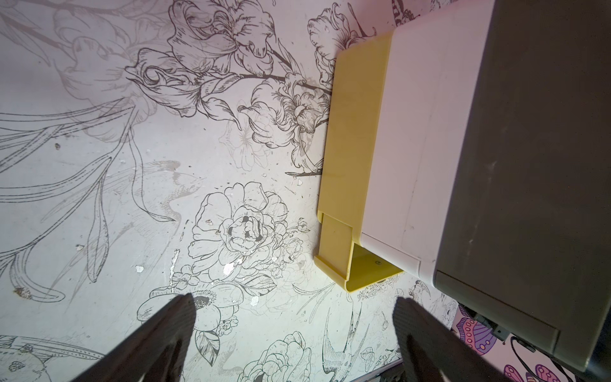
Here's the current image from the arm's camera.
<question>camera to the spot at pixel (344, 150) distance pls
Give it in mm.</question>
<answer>about 236 mm</answer>
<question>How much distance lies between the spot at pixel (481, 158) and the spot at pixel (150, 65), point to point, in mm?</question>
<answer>about 241 mm</answer>
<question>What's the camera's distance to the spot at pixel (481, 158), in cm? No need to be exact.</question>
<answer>about 13 cm</answer>
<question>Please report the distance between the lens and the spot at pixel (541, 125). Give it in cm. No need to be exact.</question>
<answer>about 11 cm</answer>
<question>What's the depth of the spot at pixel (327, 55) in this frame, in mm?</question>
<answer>about 244 mm</answer>
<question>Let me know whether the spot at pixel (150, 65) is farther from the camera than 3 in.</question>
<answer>yes</answer>
